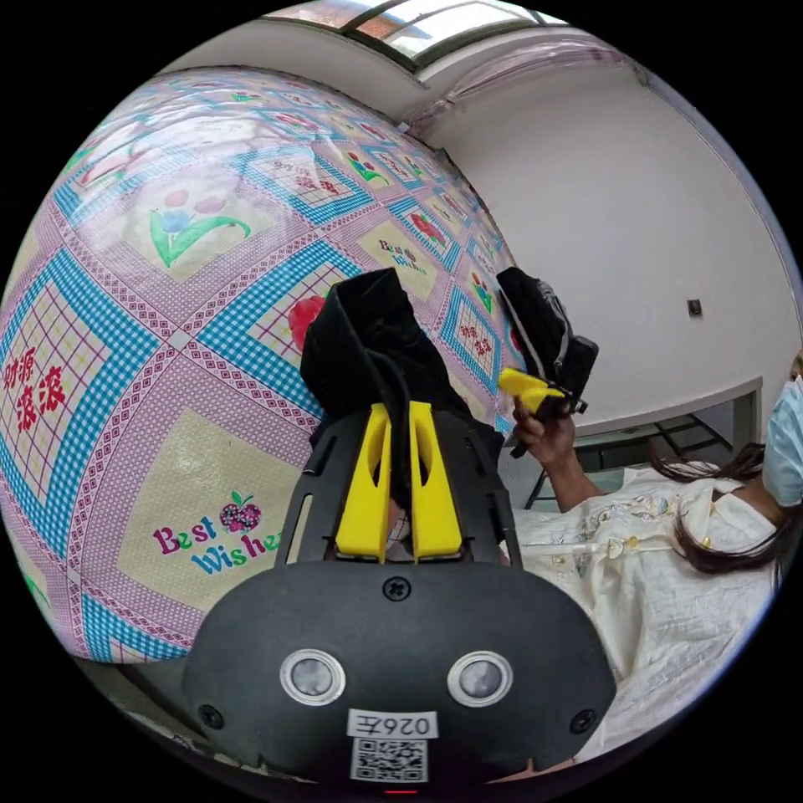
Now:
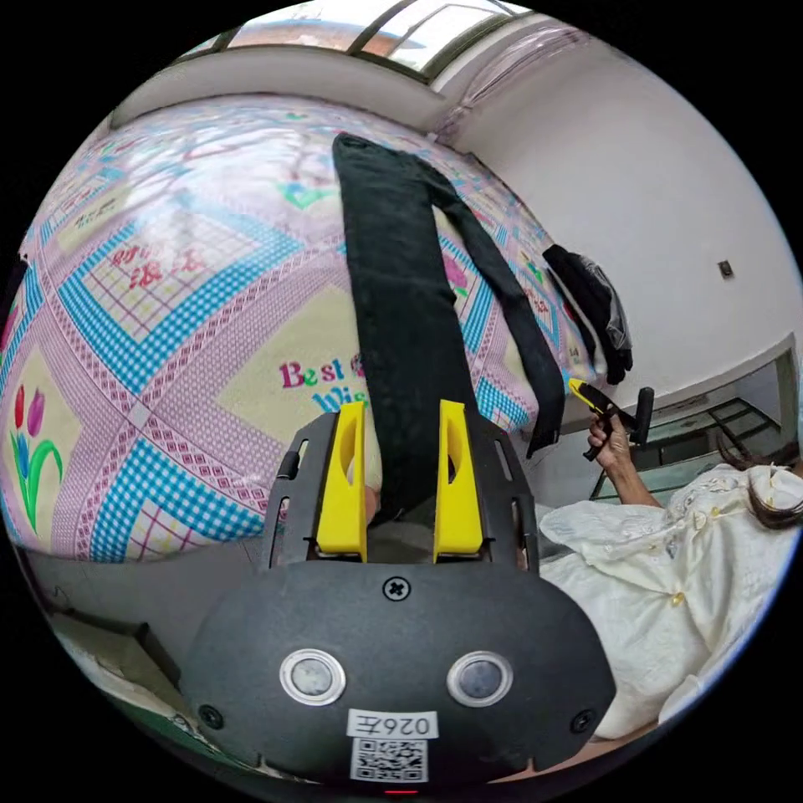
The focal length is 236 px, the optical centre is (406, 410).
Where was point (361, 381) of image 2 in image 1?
[234, 533]
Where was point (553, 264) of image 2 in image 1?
[506, 289]
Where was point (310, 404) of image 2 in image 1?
[190, 564]
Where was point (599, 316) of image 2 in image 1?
[548, 350]
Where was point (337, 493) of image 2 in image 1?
moved
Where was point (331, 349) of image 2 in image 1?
[197, 502]
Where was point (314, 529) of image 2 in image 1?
on the gripper
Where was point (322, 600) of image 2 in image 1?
on the gripper
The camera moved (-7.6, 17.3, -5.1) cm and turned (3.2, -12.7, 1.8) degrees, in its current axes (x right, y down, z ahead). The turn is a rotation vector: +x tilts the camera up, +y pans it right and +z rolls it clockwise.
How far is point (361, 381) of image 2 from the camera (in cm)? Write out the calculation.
In image 1: (234, 533)
Lens distortion: too large to triangulate
Depth by eye ~ 25.9 cm
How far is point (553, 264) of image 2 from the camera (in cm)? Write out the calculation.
In image 1: (506, 289)
Lens distortion: too large to triangulate
Depth by eye ~ 78.8 cm
